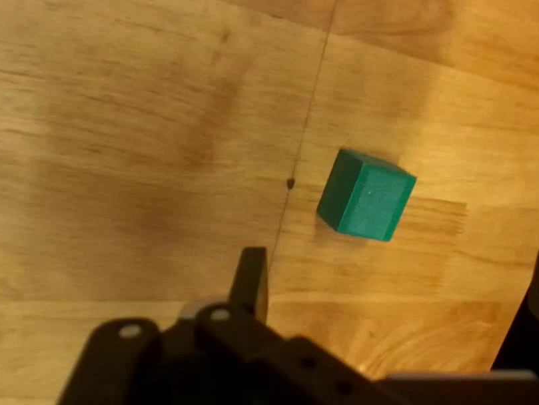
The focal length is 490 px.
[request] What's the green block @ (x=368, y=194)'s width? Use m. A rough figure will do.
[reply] Approx. 0.05 m
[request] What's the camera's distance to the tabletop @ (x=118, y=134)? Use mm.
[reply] Approx. 256 mm
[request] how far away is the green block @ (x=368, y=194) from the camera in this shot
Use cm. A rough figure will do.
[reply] Approx. 30 cm
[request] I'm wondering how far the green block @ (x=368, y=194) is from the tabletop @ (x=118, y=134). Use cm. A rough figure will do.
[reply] Approx. 15 cm
